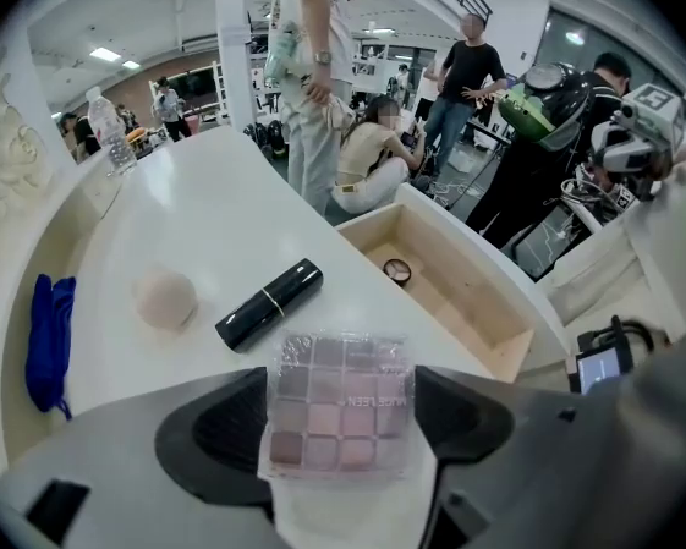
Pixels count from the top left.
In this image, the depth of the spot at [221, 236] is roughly 6 in.
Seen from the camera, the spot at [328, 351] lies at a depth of 4 in.
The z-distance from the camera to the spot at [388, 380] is 4 in.
